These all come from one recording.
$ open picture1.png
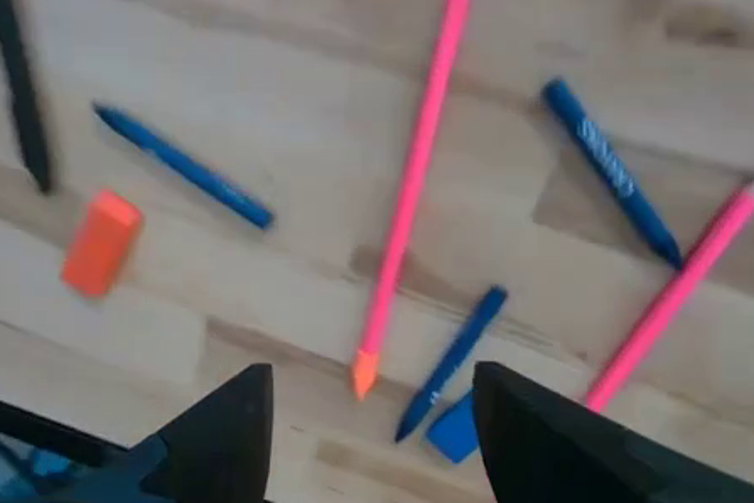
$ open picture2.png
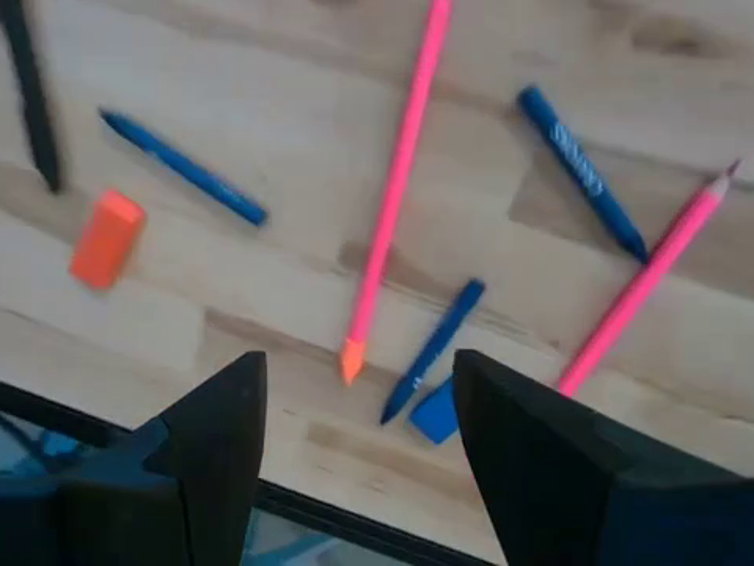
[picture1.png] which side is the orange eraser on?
Left

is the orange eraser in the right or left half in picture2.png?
Left

